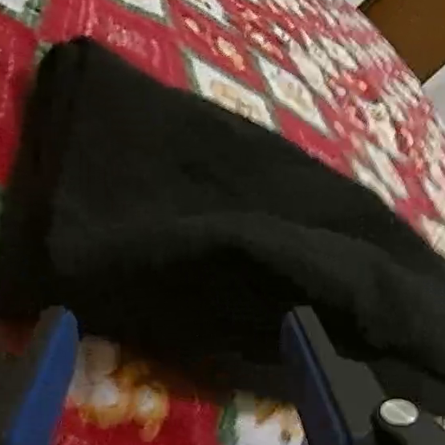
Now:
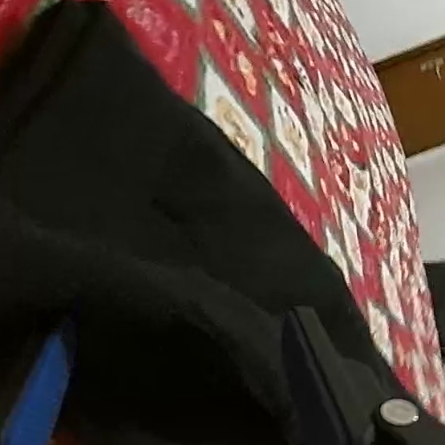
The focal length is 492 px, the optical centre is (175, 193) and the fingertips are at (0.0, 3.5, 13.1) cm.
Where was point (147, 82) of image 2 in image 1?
[145, 87]
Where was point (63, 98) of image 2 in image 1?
[79, 115]
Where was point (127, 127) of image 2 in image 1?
[135, 122]
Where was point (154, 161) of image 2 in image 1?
[165, 142]
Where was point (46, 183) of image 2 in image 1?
[89, 180]
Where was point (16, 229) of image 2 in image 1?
[79, 222]
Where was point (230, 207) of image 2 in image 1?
[254, 161]
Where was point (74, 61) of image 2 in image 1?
[81, 88]
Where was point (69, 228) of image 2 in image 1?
[118, 208]
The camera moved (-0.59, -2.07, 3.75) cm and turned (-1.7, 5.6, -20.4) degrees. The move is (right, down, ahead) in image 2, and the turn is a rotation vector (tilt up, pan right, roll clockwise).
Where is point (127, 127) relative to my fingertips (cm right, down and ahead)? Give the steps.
In image 1: (135, 122)
Lens distortion: small
Without the rotation = (135, 122) rotated by (1.7, -5.6, 20.4) degrees = (117, 88)
Shift in y = 88 − 127 = -39 px
Pixels from centre = 88 − 193 = -105 px
Depth = (focal length × move down − pixels from centre × move ahead) / shift = (492 × (-2.07) − (-105) × 3.75) / (-39) = (-1018.44 − (-393.75)) / (-39) = -624.69 / (-39) = 16.0 cm
Right of the camera = (x − centre x) × depth / focal length = (127 − 175) × 16.0 / 492 = -1.6 cm
Down from the camera = (y − centre y) × depth / focal length = (127 − 193) × 16.0 / 492 = -2.1 cm
Offset = (right, down, depth) − fingertips = (-1.6, -2.1, 16.0) − (0.0, 3.5, 13.1) = (-1.6, -5.6, 2.9) cm
Is that point where the fingertips would close? no
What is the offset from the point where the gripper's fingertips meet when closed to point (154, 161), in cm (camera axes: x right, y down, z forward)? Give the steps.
In image 1: (165, 142)
Lens distortion: small
Without the rotation = (165, 142) rotated by (1.7, -5.6, 20.4) degrees = (139, 118)
Shift in y = 118 − 161 = -43 px
Pixels from centre = 118 − 193 = -75 px
Depth = (focal length × move down − pixels from centre × move ahead) / shift = (492 × (-2.07) − (-75) × 3.75) / (-43) = (-1018.44 − (-281.25)) / (-43) = -737.19 / (-43) = 17.1 cm
Right of the camera = (x − centre x) × depth / focal length = (154 − 175) × 17.1 / 492 = -0.7 cm
Down from the camera = (y − centre y) × depth / focal length = (161 − 193) × 17.1 / 492 = -1.1 cm
Offset = (right, down, depth) − fingertips = (-0.7, -1.1, 17.1) − (0.0, 3.5, 13.1) = (-0.7, -4.6, 4.0) cm
Is that point where the fingertips would close? no
